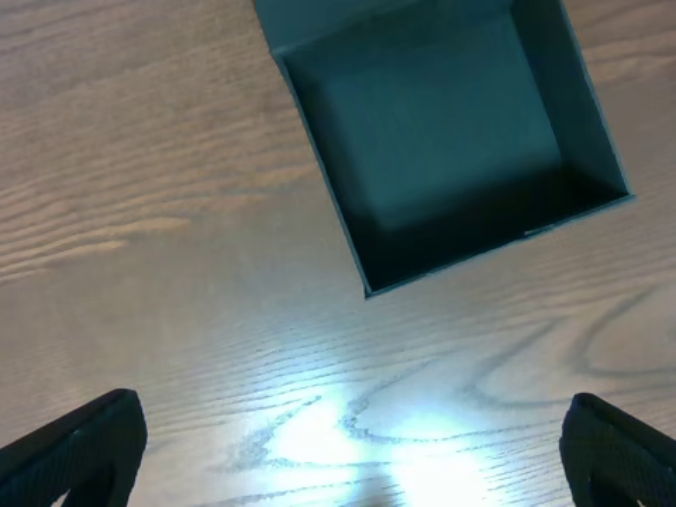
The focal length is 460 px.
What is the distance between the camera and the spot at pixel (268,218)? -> 40.0 cm
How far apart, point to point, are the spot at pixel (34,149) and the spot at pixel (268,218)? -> 21.7 cm
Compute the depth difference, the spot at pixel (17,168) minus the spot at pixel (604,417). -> 33.0 cm
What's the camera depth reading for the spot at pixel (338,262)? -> 39.9 cm
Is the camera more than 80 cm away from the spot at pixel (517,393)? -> No
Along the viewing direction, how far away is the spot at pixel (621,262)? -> 38.6 cm
